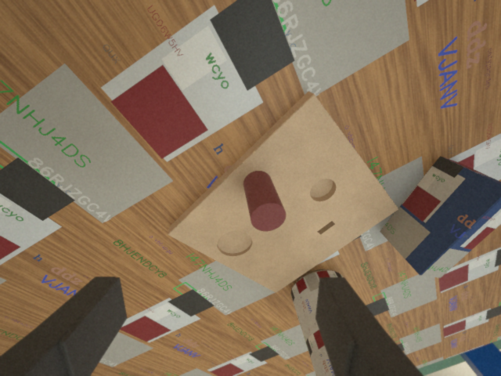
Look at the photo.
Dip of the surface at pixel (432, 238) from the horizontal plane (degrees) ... 90 degrees
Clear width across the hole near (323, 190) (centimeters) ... 2.2 cm
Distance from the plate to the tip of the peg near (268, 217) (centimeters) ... 4.1 cm
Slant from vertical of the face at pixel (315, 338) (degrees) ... 0 degrees
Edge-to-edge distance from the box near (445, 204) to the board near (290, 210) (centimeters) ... 1.1 cm
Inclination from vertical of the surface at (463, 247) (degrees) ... 90 degrees
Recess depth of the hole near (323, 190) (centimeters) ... 0.6 cm
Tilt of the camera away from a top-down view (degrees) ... 33 degrees
